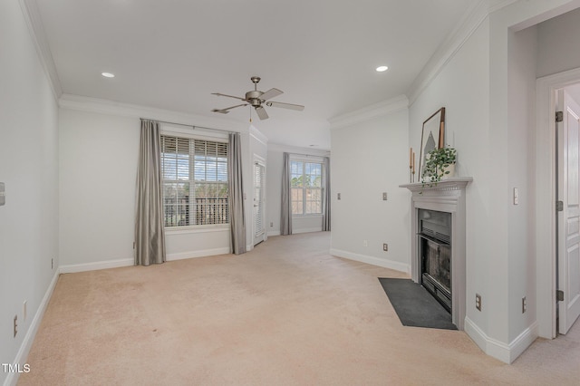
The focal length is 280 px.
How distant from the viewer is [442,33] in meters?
2.64

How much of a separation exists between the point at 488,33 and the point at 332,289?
9.77 feet

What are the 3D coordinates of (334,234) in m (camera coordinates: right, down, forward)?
(0.87, 0.80, 5.41)

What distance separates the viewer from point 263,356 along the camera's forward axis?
2.07 metres

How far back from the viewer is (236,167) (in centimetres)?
561

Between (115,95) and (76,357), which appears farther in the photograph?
(115,95)

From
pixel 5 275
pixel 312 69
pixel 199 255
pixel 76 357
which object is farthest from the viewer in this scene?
pixel 199 255

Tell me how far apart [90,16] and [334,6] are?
2.08 meters

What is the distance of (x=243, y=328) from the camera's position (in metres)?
2.51

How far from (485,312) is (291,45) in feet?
9.60

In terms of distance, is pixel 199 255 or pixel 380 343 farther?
pixel 199 255

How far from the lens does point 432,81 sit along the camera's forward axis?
3.23 m

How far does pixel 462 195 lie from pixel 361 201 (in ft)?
8.21

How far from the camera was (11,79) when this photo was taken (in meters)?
1.89

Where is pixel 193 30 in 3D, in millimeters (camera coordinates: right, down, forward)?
(-892, -1504, 2564)

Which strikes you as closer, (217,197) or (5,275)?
(5,275)

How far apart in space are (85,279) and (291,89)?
3.97m

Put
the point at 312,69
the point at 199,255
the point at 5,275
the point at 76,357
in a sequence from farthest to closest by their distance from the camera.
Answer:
1. the point at 199,255
2. the point at 312,69
3. the point at 76,357
4. the point at 5,275

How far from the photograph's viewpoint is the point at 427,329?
2484 mm

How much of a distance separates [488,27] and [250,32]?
6.43ft

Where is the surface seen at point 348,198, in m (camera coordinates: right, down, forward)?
(1.08, 0.11, 5.14)

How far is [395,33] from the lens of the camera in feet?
8.66

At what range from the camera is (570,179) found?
2.41 metres
